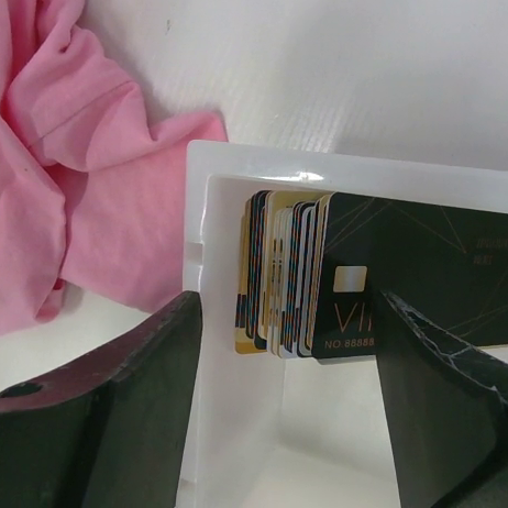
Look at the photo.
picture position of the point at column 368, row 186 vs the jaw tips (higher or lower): Higher
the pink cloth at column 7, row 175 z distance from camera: 25 cm
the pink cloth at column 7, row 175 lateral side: Left
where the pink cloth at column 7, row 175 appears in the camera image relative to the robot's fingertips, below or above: Above
